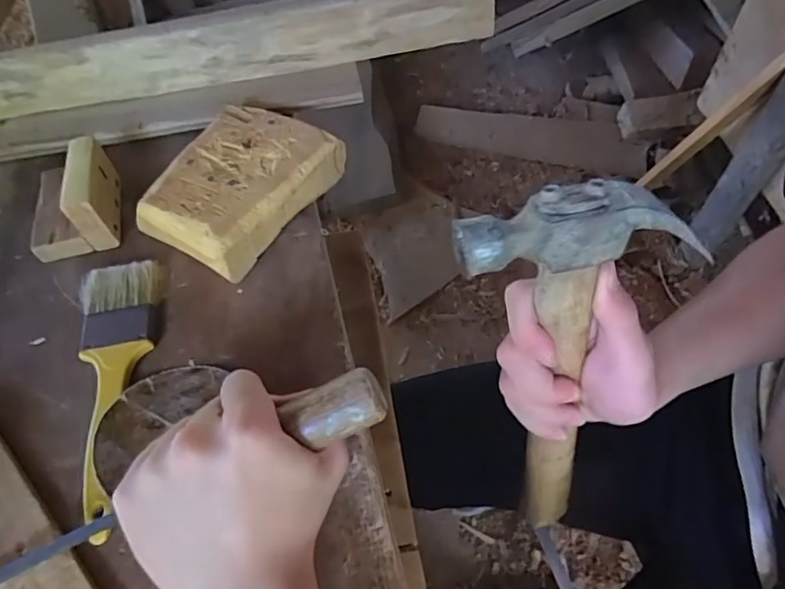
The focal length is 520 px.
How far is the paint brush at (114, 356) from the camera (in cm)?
32.5
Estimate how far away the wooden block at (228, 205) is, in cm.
39.2
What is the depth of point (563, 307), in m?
0.303
